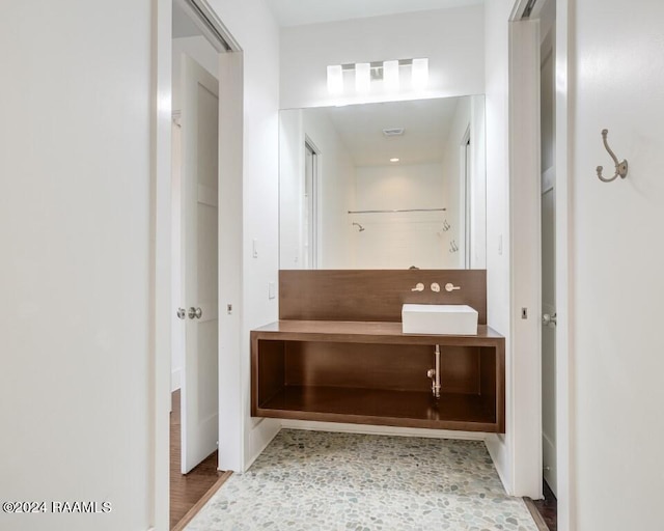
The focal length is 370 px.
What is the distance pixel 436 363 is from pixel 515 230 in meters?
0.94

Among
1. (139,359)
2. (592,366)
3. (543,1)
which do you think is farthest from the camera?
(543,1)

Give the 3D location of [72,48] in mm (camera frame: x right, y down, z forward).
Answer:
(-632, -528, 904)

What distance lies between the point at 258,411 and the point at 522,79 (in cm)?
215

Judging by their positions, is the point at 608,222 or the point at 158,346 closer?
the point at 608,222

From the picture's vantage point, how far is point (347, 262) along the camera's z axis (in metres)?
2.55

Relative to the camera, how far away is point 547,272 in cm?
198

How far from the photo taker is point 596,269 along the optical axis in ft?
3.11

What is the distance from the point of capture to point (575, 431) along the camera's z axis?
106 cm

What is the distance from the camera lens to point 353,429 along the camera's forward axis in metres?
2.48

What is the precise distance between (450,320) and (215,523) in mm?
1425

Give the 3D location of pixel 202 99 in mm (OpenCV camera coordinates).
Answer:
(-736, -949, 2121)

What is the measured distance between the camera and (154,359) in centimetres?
121

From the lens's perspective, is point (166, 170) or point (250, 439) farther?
point (250, 439)

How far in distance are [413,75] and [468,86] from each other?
359 mm

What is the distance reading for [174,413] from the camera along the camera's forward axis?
2.82 m

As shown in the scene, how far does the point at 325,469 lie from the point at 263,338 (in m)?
0.78

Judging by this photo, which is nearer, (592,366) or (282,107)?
(592,366)

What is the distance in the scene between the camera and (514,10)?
1667 millimetres

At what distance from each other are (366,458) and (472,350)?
0.93 metres

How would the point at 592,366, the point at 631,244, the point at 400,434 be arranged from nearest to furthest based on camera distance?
1. the point at 631,244
2. the point at 592,366
3. the point at 400,434

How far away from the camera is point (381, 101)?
2506mm

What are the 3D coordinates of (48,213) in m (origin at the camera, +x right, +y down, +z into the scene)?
(-0.65, -0.12, 0.85)
